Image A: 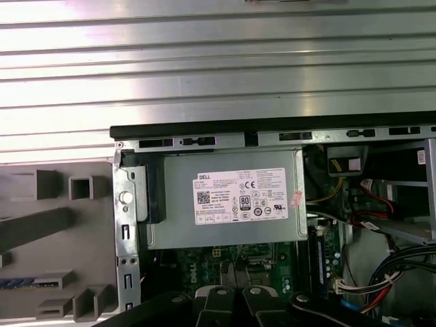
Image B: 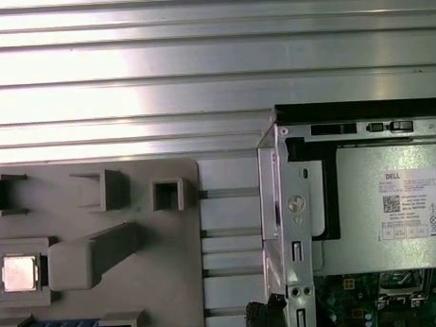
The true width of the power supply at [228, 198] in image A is 7.7 cm.
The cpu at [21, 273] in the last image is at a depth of 35.7 cm.
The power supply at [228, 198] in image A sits 22.4 cm from the camera.
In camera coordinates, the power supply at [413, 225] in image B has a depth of 22.6 cm.
